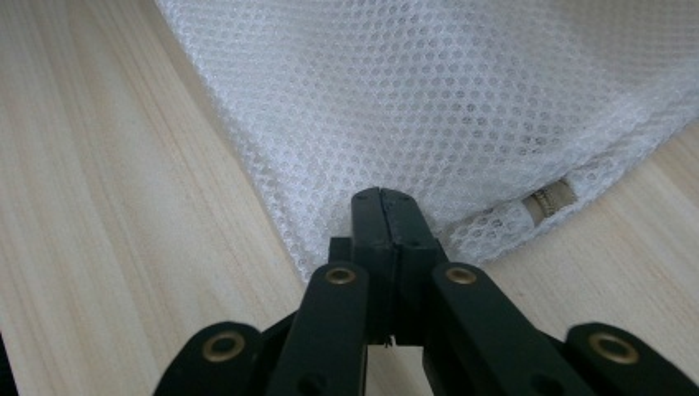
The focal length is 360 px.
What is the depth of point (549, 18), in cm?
12.9
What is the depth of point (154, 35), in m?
0.146
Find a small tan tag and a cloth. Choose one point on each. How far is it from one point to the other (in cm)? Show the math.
Small tan tag: pixel (551, 198), depth ≈ 10.9 cm
Cloth: pixel (445, 91), depth ≈ 12.2 cm
Offset in the image plane ≈ 4.7 cm
Depth offset = 12.2 - 10.9 = 1.3 cm
Total distance = √(offset in the image plane² + depth offset²) = √(4.7² + 1.3²) = 4.9 cm
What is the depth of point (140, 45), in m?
0.145
